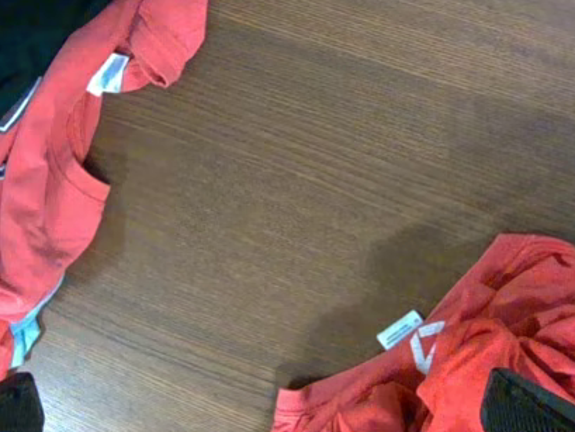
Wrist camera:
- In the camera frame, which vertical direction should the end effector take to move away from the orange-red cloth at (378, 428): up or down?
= up
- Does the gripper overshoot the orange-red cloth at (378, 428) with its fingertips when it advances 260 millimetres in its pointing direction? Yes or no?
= yes
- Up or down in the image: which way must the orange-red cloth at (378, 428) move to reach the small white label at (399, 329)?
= up
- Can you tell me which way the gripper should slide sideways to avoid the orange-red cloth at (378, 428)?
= left
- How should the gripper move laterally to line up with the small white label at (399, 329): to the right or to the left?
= right
